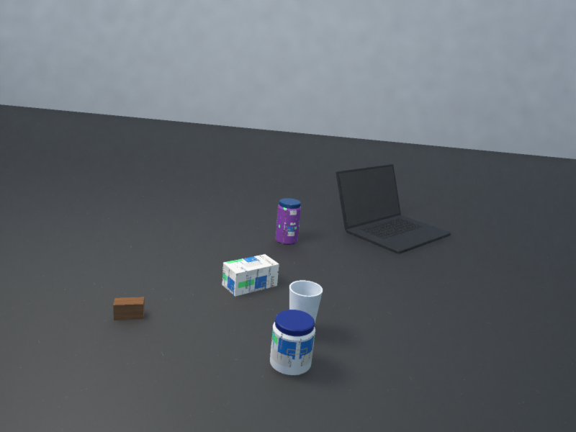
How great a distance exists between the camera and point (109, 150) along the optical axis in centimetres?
266.5

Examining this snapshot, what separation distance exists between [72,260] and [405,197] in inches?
61.18

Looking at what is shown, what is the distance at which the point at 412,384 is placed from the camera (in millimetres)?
898

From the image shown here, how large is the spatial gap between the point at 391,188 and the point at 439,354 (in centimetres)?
99.2

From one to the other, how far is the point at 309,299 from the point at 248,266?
0.869ft

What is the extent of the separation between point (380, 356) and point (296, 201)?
0.673 meters

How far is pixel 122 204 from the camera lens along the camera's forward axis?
1.770 meters

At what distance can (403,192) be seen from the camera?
7.687 ft

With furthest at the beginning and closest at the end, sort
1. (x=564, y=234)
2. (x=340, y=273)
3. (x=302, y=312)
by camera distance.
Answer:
(x=564, y=234) → (x=340, y=273) → (x=302, y=312)

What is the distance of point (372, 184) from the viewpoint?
1.815m

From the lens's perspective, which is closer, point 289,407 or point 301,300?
point 289,407

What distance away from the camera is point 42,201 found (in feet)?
5.672

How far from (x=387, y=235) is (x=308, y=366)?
0.869 meters

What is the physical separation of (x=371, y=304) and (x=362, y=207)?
24.91 inches

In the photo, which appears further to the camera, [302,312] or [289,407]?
[302,312]

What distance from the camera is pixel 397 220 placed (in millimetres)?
1846

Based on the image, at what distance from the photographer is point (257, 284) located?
3.934 ft

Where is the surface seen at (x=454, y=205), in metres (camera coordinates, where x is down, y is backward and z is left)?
(-0.051, -2.192, -0.806)

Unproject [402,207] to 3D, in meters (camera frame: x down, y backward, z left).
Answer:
(-0.038, -2.077, -0.523)

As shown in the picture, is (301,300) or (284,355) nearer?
(284,355)

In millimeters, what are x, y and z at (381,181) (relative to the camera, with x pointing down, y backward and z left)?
(-140, -1857, -385)

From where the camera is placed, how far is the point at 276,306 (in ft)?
3.739

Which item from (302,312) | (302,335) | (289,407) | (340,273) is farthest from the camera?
(340,273)
